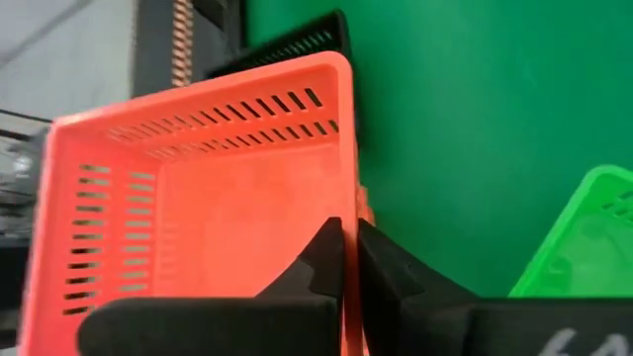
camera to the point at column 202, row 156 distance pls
7.4 inches, roughly.
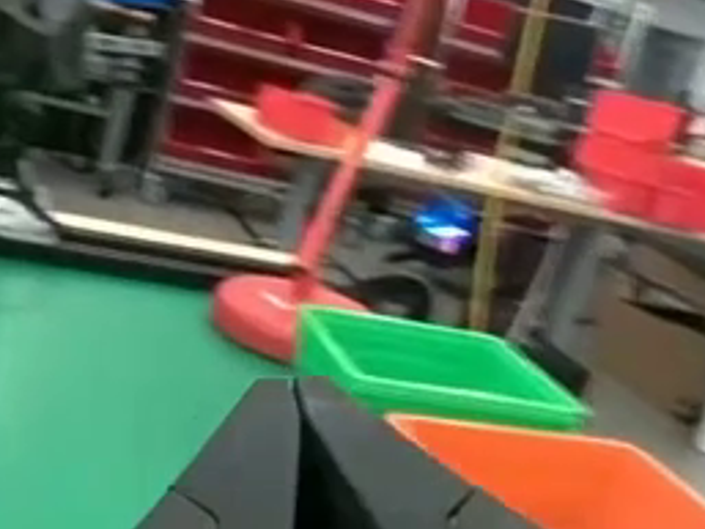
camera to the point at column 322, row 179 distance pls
114.7 inches, roughly.
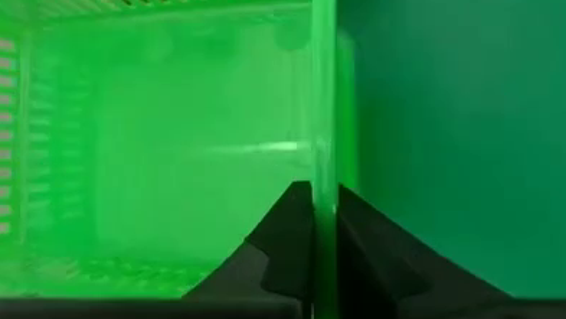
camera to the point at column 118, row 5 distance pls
6.9 inches, roughly.
